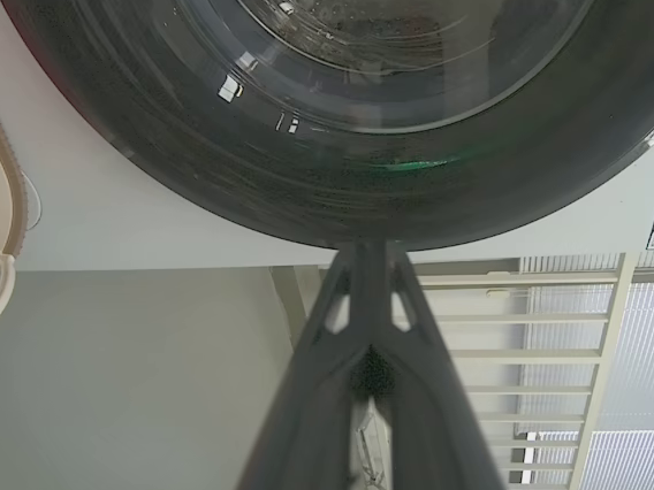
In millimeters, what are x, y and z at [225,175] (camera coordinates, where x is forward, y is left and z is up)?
(457, 81, 56)

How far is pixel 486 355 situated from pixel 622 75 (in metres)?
1.674

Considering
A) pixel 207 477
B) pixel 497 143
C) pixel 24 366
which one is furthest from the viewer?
pixel 207 477

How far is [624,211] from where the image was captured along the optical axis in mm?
490

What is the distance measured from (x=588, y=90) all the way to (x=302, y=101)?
227mm

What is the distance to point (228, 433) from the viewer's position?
4.714 ft

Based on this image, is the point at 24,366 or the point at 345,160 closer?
the point at 345,160

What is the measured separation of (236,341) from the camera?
5.033 feet

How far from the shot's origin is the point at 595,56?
1.238ft

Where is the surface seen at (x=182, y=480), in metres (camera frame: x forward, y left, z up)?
(1.183, 0.288, -0.476)

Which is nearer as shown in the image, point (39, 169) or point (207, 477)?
point (39, 169)

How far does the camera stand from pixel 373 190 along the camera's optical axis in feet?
1.517

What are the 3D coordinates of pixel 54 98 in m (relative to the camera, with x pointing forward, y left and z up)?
(0.472, 0.225, 0.122)

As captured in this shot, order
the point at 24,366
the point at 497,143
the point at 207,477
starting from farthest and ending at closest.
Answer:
the point at 207,477
the point at 24,366
the point at 497,143

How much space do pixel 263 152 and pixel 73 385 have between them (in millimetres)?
568

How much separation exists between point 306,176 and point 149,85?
138 mm

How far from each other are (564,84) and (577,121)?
29 mm

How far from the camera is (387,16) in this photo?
1.435ft

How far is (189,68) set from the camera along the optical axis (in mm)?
424

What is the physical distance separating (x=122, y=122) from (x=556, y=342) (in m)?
1.774

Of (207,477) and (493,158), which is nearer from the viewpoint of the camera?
(493,158)

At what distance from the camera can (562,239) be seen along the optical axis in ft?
1.702

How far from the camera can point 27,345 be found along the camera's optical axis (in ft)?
2.447
